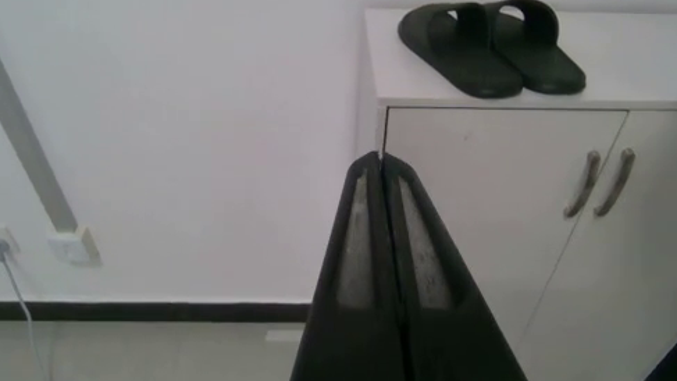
Guess how far the spot at (21, 139) is from the lens.
(A) 60 centimeters
(B) 111 centimeters
A
I'd like the distance from the camera to the spot at (281, 298).
(A) 84 centimeters
(B) 54 centimeters
A
Which is farther away in this picture, the spot at (246, 138) or the spot at (458, 43)?
(A) the spot at (246, 138)
(B) the spot at (458, 43)
A
